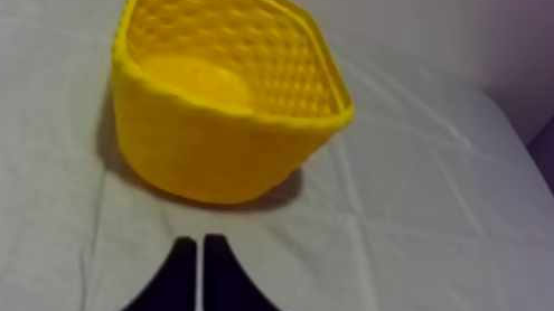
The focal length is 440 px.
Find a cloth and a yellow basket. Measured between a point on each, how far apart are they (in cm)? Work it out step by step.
Cloth: at (2, 234), depth ≈ 26.9 cm
Yellow basket: at (226, 129), depth ≈ 27.0 cm
Gap in the image plane ≈ 16.9 cm
Depth gap = 27.0 - 26.9 = 0.1 cm
Straight-line distance = sqrt(gap in the image plane^2 + depth gap^2) = sqrt(16.9^2 + 0.1^2) = 16.9 cm
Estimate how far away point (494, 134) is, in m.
0.63
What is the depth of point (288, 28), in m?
0.42
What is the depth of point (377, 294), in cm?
33.2
